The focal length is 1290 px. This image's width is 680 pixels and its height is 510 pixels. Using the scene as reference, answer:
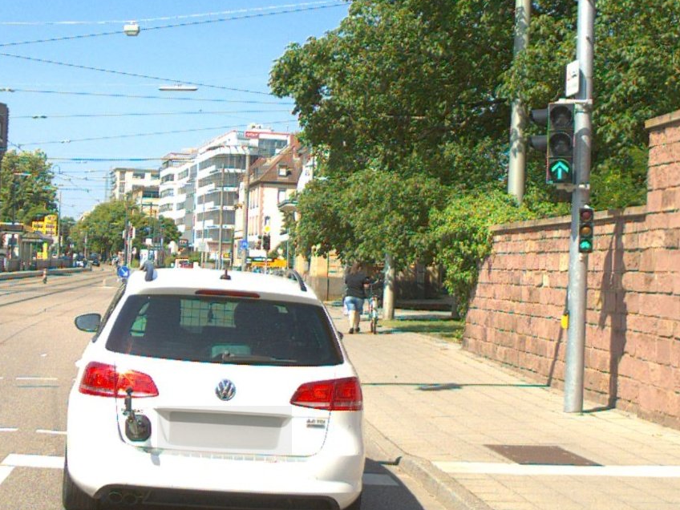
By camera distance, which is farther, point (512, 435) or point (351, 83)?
point (351, 83)

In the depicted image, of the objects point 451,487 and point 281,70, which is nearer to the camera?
point 451,487

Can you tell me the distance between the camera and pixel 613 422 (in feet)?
43.2

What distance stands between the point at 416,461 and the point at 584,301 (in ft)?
21.5

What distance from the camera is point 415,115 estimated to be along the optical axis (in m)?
29.1

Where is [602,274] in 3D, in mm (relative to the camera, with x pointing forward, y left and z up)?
(15417, -3040, -214)

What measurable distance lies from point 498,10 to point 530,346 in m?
7.95

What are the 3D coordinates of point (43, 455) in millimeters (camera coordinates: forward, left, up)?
(9576, 2219, -1436)

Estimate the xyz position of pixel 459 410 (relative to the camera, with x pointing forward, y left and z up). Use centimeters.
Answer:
(1408, -128, -160)

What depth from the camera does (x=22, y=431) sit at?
35.7 ft

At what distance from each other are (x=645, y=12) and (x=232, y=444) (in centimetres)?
1454

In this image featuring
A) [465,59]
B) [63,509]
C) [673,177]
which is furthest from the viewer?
[465,59]

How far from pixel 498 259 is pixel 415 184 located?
57.8 ft

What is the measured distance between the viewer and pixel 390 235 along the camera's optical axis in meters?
39.2

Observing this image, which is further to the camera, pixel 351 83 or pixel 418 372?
pixel 351 83

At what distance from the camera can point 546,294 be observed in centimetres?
1775

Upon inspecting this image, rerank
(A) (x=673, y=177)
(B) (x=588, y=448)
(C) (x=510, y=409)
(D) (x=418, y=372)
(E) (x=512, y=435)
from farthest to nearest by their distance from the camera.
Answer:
(D) (x=418, y=372), (C) (x=510, y=409), (A) (x=673, y=177), (E) (x=512, y=435), (B) (x=588, y=448)

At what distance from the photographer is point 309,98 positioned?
2727 cm

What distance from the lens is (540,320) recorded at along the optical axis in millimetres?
18006

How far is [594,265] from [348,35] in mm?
10987

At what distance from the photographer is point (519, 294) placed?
19231 mm

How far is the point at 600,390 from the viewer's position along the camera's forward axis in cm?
1526

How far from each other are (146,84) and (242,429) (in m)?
51.4
